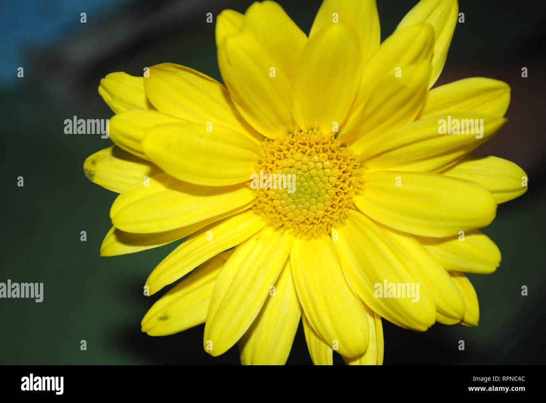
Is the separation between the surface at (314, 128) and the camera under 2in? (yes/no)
No.
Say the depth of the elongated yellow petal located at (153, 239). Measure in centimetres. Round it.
7cm.
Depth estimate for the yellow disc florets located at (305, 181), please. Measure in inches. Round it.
3in.
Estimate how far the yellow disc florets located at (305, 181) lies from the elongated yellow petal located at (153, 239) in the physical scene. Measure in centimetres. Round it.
2cm.
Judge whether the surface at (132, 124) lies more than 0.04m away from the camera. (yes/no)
Yes.
